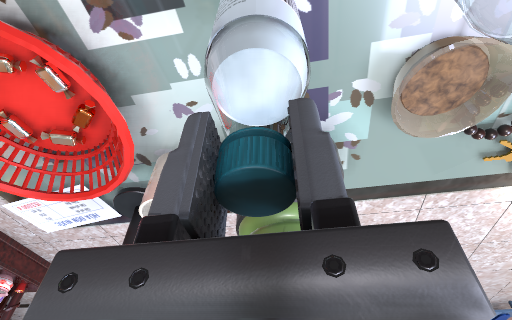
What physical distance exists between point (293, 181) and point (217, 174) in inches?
1.11

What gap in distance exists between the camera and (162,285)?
64mm

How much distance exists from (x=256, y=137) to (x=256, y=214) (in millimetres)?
32

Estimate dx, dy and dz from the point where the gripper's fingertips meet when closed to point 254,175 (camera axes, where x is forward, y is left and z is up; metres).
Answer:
(-0.029, 0.001, -0.015)

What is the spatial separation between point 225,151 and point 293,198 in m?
0.031

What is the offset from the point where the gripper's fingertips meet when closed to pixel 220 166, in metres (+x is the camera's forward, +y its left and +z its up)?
(-0.023, 0.013, -0.012)

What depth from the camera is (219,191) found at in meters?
0.109

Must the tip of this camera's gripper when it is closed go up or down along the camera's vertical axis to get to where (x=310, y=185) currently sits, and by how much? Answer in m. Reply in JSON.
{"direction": "down", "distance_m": 0.017}

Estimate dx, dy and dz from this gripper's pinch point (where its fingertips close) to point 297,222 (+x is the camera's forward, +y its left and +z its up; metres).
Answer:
(0.203, -0.047, -0.081)

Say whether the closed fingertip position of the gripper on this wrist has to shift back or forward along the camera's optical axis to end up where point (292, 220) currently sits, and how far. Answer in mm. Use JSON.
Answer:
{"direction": "forward", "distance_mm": 208}

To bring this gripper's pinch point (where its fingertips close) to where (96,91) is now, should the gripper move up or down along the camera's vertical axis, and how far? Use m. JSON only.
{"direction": "up", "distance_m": 0.062}

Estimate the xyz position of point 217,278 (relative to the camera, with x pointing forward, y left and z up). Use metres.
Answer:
(0.063, 0.008, -0.025)

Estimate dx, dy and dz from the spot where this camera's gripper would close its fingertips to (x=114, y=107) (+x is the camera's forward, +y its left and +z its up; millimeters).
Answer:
(191, 157, 49)

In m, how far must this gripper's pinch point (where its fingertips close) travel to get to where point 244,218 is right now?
0.251

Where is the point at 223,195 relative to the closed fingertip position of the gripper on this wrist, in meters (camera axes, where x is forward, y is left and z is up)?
(-0.021, 0.012, -0.023)

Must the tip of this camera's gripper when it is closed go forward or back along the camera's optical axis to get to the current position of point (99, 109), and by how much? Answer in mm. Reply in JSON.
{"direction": "forward", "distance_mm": 268}

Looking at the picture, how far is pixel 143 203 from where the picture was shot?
40.0cm

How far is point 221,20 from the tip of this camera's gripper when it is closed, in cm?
8.1

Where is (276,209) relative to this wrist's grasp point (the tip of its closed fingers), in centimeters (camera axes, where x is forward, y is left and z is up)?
(-1.4, -0.8, -2.9)

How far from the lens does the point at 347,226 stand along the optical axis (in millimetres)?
71
